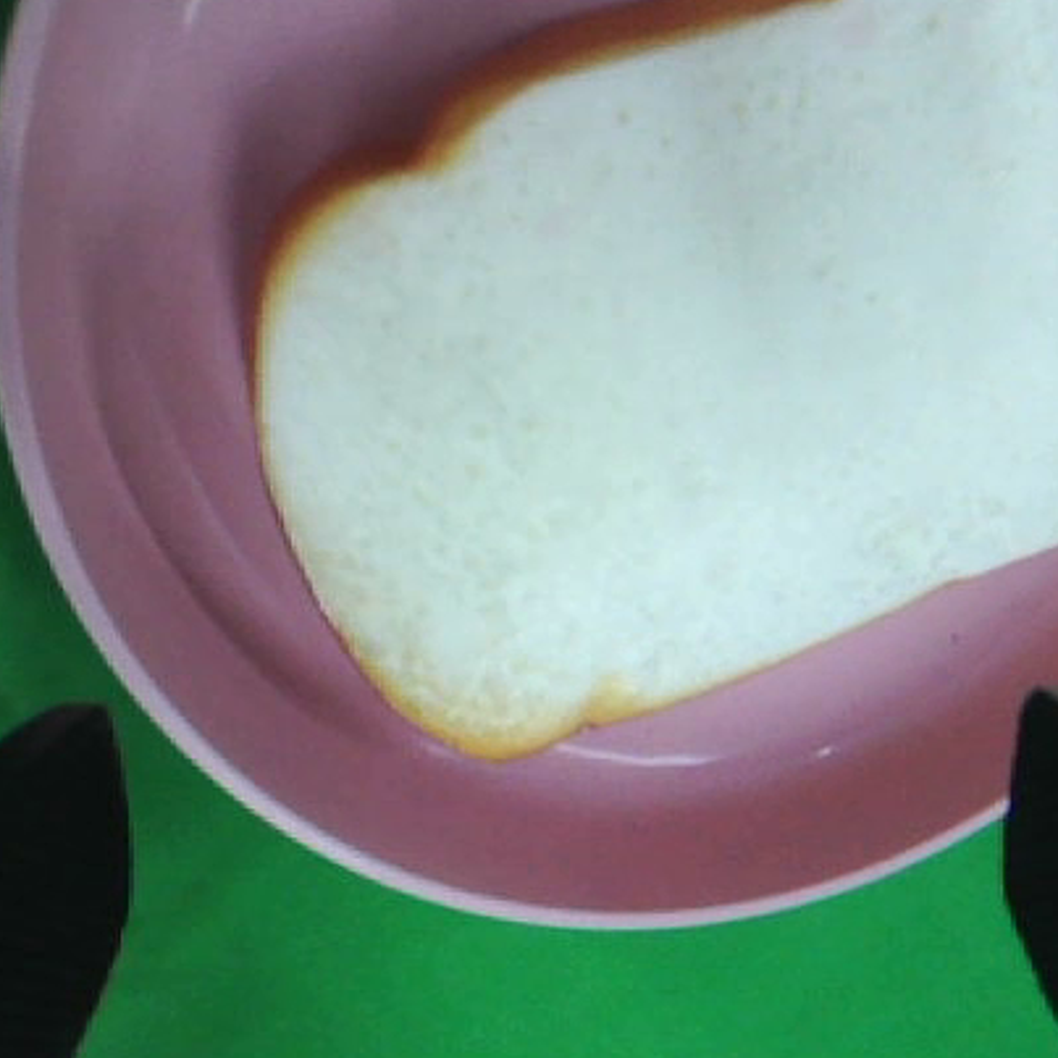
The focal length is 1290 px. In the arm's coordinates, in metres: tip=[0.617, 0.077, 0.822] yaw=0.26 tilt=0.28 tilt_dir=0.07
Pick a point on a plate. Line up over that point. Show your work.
Plate: pixel (216, 32)
Where the gripper would land: (425, 488)
Offset right in the image: about -0.023 m
Offset up in the image: about 0.059 m
Image right, in the arm's axes = (cos(yaw), sin(yaw)) = (cos(0.26), sin(0.26)) = (0.966, 0.257)
Image up, in the arm's axes = (-sin(yaw), cos(yaw)) = (-0.257, 0.966)
Move = offset right * image right + offset up * image up = -0.023 * (0.966, 0.257) + 0.059 * (-0.257, 0.966) = (-0.037, 0.051) m
Goal = tip + move = (0.617, 0.077) + (-0.037, 0.051) = (0.580, 0.128) m
Distance to move = sqrt((-0.037)^2 + 0.051^2) = 0.063 m
Already lined up (within 0.02 m)? 0.063 >= 0.02, so no
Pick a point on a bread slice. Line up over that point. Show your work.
Bread slice: pixel (712, 347)
Where the gripper would land: (425, 488)
Offset right in the image: about 0.041 m
Offset up in the image: about 0.017 m
Image right, in the arm's axes = (cos(yaw), sin(yaw)) = (cos(0.26), sin(0.26)) = (0.966, 0.257)
Image up, in the arm's axes = (-sin(yaw), cos(yaw)) = (-0.257, 0.966)
Move = offset right * image right + offset up * image up = 0.041 * (0.966, 0.257) + 0.017 * (-0.257, 0.966) = (0.035, 0.027) m
Goal = tip + move = (0.617, 0.077) + (0.035, 0.027) = (0.652, 0.104) m
Distance to move = sqrt(0.035^2 + 0.027^2) = 0.044 m
Already lined up (within 0.02 m)? 0.044 >= 0.02, so no
